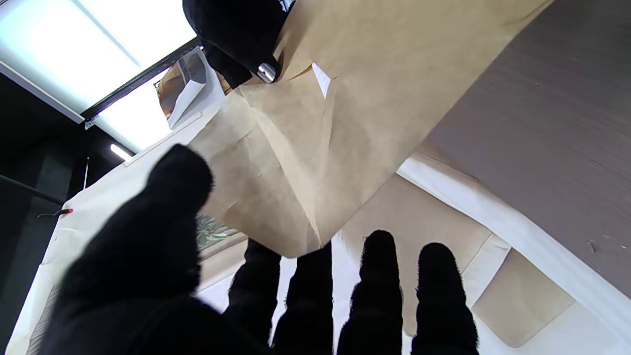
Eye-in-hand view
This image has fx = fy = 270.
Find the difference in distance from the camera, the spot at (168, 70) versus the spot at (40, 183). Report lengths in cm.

Along the optical axis, the spot at (168, 70) is offset behind the spot at (40, 183) by 48.7 cm.

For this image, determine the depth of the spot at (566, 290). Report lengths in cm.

From the viewpoint of this photo, the spot at (566, 290) is 36.1 cm away.

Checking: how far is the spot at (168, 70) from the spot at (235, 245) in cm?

Straight-line distance, the spot at (168, 70) to the spot at (235, 245): 252.6 cm.

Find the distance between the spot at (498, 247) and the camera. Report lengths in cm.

The scene depth at the spot at (498, 247) is 42.0 cm.

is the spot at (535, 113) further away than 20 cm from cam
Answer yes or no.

yes

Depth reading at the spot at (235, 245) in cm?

Relative to the camera, the spot at (235, 245) sits at a depth of 62.5 cm.

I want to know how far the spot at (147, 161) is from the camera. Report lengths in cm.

The camera's distance to the spot at (147, 161) comes out to 109.2 cm.

